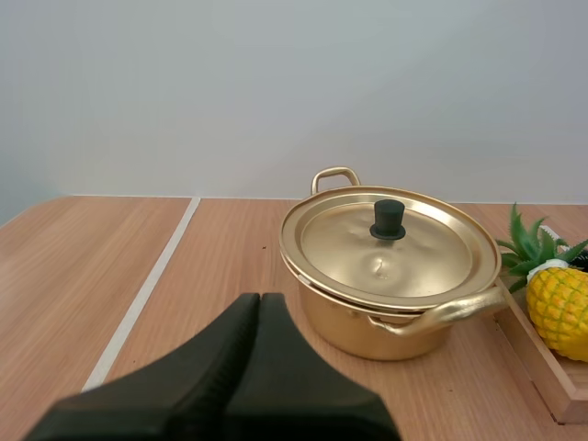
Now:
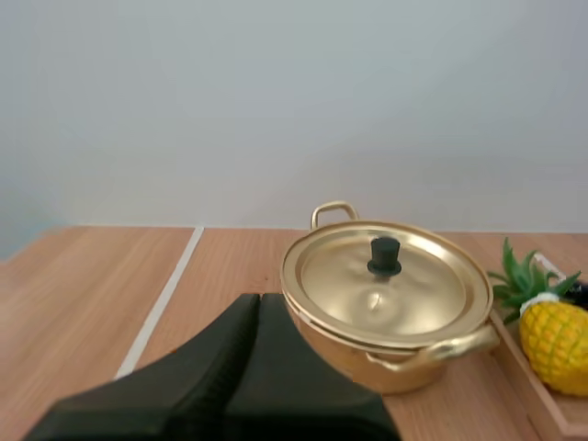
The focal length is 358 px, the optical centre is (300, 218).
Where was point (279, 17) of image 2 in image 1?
out of view
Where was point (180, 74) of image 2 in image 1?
out of view
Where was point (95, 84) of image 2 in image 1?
out of view
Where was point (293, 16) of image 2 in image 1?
out of view
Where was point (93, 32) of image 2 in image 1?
out of view
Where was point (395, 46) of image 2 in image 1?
out of view
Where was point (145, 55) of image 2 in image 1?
out of view
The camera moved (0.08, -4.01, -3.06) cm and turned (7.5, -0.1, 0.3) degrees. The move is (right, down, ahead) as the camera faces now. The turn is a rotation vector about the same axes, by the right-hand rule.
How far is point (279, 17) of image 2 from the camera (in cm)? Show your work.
Same point in image 1: out of view, so can't triangulate
Estimated depth ≈ 41.5 cm
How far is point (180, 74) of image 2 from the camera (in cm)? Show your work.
Same point in image 1: out of view, so can't triangulate
Estimated depth ≈ 45.0 cm
